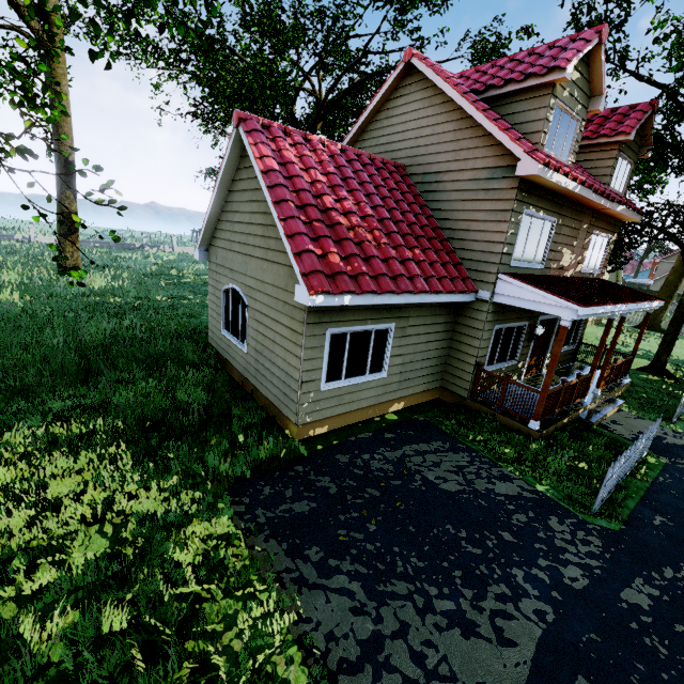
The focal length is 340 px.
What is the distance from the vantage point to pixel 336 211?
24.4ft

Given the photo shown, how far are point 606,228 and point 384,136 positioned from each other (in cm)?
851

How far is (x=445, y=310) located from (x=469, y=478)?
4.34 m

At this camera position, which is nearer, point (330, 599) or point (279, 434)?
point (330, 599)

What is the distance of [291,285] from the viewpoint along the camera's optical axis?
6.94m

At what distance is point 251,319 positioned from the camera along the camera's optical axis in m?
8.67

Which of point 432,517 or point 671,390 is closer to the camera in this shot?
point 432,517

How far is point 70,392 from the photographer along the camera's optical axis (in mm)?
7707

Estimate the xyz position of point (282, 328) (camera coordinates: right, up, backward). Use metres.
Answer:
(-1.28, 0.29, -7.40)

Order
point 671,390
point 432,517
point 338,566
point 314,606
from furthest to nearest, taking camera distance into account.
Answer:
1. point 671,390
2. point 432,517
3. point 338,566
4. point 314,606

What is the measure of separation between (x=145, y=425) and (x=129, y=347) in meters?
5.12

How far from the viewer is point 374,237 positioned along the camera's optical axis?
25.5 ft

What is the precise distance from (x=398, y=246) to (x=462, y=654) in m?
7.14

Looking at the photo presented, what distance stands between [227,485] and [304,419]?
208 centimetres

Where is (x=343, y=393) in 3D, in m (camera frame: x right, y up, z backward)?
(0.04, -1.19, -7.86)

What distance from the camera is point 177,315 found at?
15.8m

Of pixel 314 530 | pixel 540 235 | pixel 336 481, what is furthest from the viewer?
pixel 540 235

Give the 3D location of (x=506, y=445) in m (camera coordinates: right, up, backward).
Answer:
(3.83, -2.41, -7.98)

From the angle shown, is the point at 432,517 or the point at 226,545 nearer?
the point at 226,545

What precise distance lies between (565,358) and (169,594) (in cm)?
1482

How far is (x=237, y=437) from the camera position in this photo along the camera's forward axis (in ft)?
22.8

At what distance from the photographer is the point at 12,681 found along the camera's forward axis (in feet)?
10.1

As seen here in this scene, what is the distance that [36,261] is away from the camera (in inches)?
883
